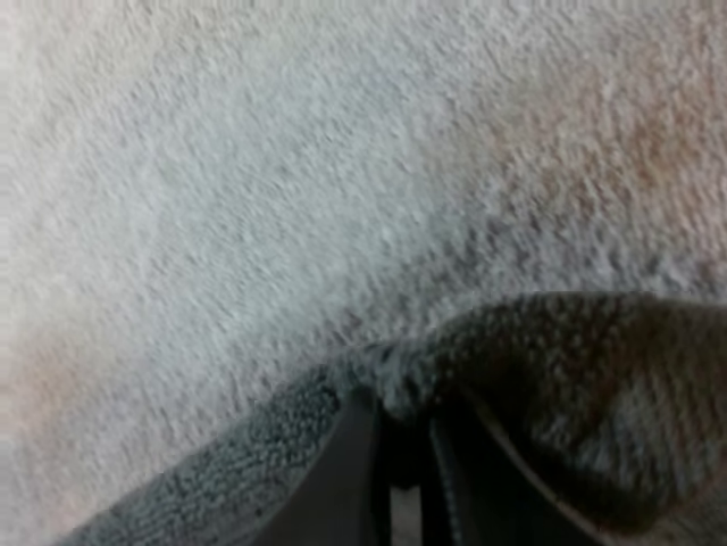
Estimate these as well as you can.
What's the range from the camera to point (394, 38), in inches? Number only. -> 7.8
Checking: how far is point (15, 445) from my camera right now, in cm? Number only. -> 35.1
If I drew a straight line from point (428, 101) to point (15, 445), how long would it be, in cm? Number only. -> 28.3
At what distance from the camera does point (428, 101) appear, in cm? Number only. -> 19.4
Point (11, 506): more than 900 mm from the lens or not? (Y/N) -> N
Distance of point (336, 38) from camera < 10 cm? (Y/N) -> N
